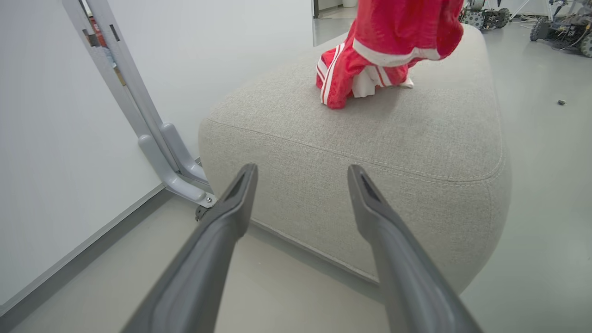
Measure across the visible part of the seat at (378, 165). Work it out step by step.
Physical size: about 52.1 cm
Edges: (208, 178), (510, 156)
Size in pixels = sqrt((510 - 208)^2 + (178 - 156)^2) = 303 px
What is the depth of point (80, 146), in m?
0.494
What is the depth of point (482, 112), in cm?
33.6
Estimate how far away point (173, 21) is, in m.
0.603
